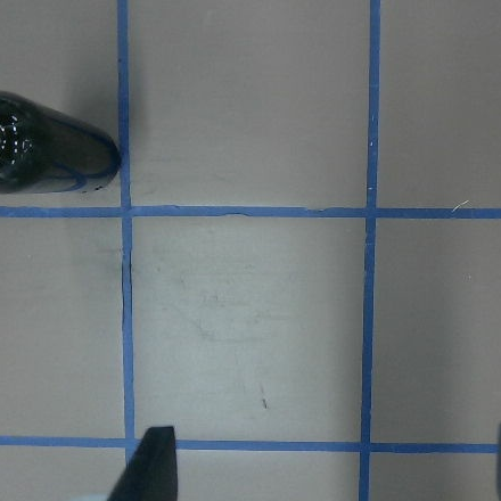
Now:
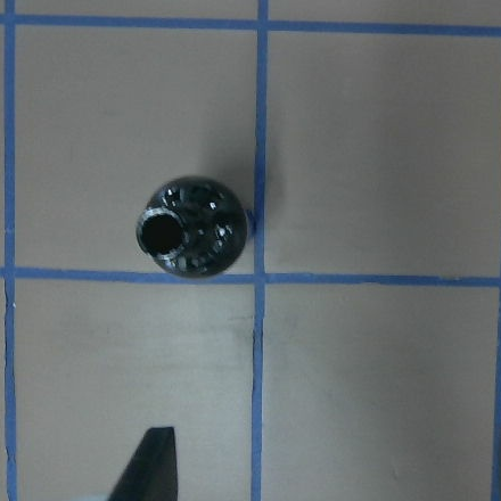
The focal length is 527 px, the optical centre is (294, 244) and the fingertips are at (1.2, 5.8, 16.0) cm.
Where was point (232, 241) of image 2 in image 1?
[33, 154]
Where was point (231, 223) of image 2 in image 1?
[31, 138]
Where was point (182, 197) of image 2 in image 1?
out of view
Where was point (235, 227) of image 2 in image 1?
[36, 141]
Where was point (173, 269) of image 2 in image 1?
out of view
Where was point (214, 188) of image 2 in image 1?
[23, 106]
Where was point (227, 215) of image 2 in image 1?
[27, 131]
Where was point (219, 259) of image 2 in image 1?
[23, 169]
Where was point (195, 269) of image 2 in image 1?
[4, 181]
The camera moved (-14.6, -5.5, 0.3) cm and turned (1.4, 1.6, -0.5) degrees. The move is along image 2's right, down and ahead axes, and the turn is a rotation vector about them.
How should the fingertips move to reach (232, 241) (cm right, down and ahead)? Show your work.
Same point in image 1: (33, 154)
Lens distortion: small
Corrected for the turn = (33, 154) rotated by (-1.4, -1.6, 0.5) degrees = (16, 164)
Parallax in x = 16 - 232 = -216 px
Pixels from centre = 16 - 294 = -278 px
Depth = (focal length * move right - pixels from centre * move ahead) / parallax = (527 * (-14.6) - (-278) * 0.3) / (-216) = (-7694.2 - (-83.4)) / (-216) = -7610.8 / (-216) = 35.2 cm
Right of the camera = (x - centre x) * depth / focal length = (232 - 294) * 35.2 / 527 = -4.1 cm
Down from the camera = (y - centre y) * depth / focal length = (241 - 244) * 35.2 / 527 = -0.2 cm
Offset = (right, down, depth) - fingertips = (-4.1, -0.2, 35.2) - (1.2, 5.8, 16.0) = (-5.3, -6.0, 19.2) cm
Between the fingers? no
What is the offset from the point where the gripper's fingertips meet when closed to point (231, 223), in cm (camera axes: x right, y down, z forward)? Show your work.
Same point in image 1: (31, 138)
Lens distortion: small
Corrected for the turn = (31, 138) rotated by (-1.4, -1.6, 0.5) degrees = (15, 148)
Parallax in x = 15 - 231 = -216 px
Pixels from centre = 15 - 294 = -279 px
Depth = (focal length * move right - pixels from centre * move ahead) / parallax = (527 * (-14.6) - (-279) * 0.3) / (-216) = (-7694.2 - (-83.7)) / (-216) = -7610.5 / (-216) = 35.2 cm
Right of the camera = (x - centre x) * depth / focal length = (231 - 294) * 35.2 / 527 = -4.2 cm
Down from the camera = (y - centre y) * depth / focal length = (223 - 244) * 35.2 / 527 = -1.4 cm
Offset = (right, down, depth) - fingertips = (-4.2, -1.4, 35.2) - (1.2, 5.8, 16.0) = (-5.4, -7.2, 19.2) cm
Between the fingers? no
